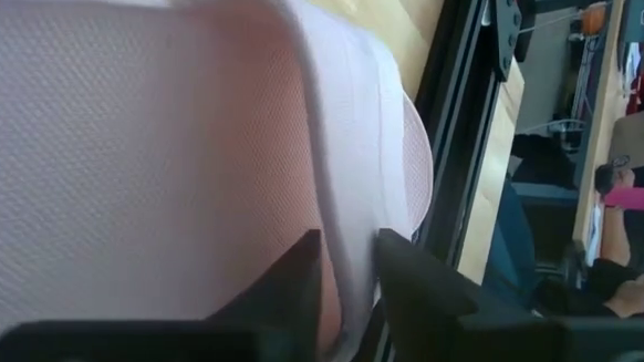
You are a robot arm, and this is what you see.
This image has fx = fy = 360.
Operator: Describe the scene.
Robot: A pale, finely textured item with a wide white band fills much of the close-up view, with dark gripper fingers at the bottom edge. Behind it are a light wooden surface and black metal rails. A cluttered room with part of a person is visible at the right.
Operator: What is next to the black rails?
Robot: A light wooden surface is next to the black rails.
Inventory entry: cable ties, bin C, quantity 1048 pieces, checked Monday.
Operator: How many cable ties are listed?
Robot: The entry lists 1048 pieces.
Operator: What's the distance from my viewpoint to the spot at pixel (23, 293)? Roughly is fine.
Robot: That's 82 millimetres.
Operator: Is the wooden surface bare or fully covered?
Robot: Partly covered
